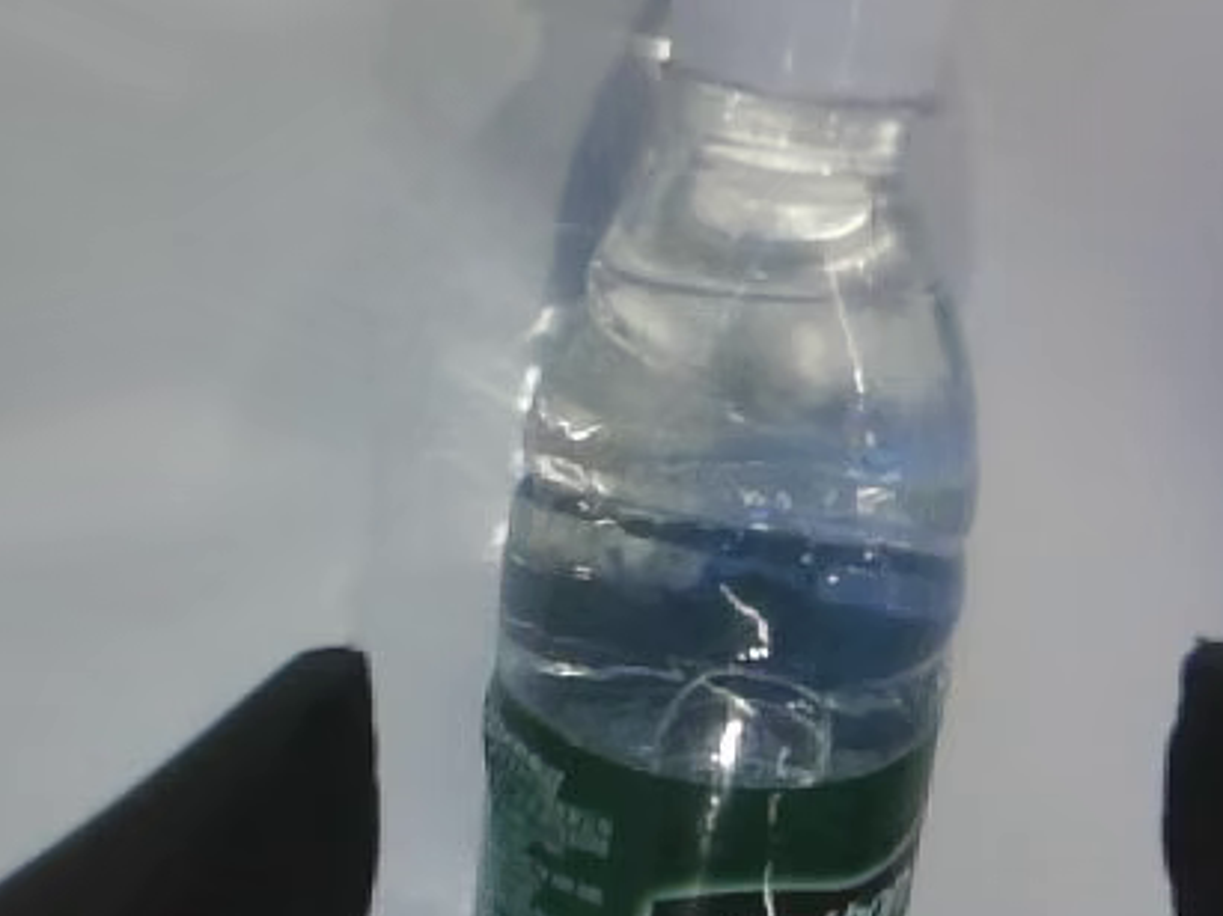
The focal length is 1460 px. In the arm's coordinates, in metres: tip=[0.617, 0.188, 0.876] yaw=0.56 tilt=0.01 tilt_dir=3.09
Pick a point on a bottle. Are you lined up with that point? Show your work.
Bottle: at (748, 495)
Spot straight below the gripper: (773, 496)
Offset right in the picture ≈ -0.002 m
Offset up in the picture ≈ 0.000 m
Picture right, in the arm's axes = (cos(yaw), sin(yaw)) = (cos(0.56), sin(0.56)) = (0.847, 0.531)
Picture up, in the arm's axes = (-sin(yaw), cos(yaw)) = (-0.531, 0.847)
Move = offset right × picture right + offset up × picture up = -0.002 × (0.847, 0.531) + 0.000 × (-0.531, 0.847) = (-0.002, -0.001) m
New position = tip + move = (0.617, 0.188) + (-0.002, -0.001) = (0.615, 0.187) m
Distance to move = √((-0.002)² + (-0.001)²) = 0.002 m
Lined up (within 0.02 m)? 0.002 < 0.02, so yes
